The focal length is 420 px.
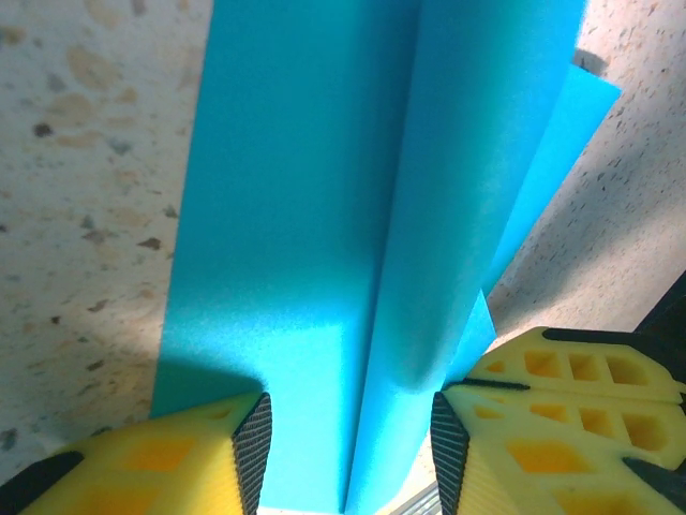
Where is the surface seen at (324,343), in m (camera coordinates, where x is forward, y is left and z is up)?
(0.090, 0.004, -0.019)

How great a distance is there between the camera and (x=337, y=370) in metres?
0.099

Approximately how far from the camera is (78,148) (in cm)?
4.3

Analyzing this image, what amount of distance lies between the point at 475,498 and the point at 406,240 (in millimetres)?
43

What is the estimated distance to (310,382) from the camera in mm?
96

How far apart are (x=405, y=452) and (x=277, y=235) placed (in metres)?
0.089

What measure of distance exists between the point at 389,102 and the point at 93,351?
0.187ft

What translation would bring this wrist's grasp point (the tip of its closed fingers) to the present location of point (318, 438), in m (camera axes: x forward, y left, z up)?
(0.021, 0.008, -0.016)

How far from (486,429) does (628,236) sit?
203mm

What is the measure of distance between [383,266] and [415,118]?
0.031 metres

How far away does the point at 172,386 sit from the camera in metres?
0.073

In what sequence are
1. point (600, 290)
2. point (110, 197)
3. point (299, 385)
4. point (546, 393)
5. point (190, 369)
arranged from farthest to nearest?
point (600, 290) > point (546, 393) > point (299, 385) > point (190, 369) > point (110, 197)

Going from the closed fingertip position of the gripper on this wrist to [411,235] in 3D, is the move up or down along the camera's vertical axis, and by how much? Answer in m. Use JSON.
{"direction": "up", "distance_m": 0.038}

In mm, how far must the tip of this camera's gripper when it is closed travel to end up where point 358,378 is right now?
13

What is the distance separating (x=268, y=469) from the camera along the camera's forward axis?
11.2 centimetres

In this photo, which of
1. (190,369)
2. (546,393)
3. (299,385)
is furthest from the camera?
(546,393)

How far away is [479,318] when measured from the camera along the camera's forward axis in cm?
10.9

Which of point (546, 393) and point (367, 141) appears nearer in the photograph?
point (367, 141)

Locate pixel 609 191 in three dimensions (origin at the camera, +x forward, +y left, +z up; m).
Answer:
(0.158, -0.102, 0.025)

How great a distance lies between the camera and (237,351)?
0.077 m

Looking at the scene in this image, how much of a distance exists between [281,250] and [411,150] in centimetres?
2.6

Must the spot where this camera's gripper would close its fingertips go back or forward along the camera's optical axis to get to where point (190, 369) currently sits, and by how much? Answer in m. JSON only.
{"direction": "back", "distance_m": 0.020}

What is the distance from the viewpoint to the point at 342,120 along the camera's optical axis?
0.201 feet

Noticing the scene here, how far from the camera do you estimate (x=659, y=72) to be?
122 millimetres

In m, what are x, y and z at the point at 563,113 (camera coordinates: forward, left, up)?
(0.095, -0.051, 0.033)

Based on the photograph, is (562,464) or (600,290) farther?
(600,290)
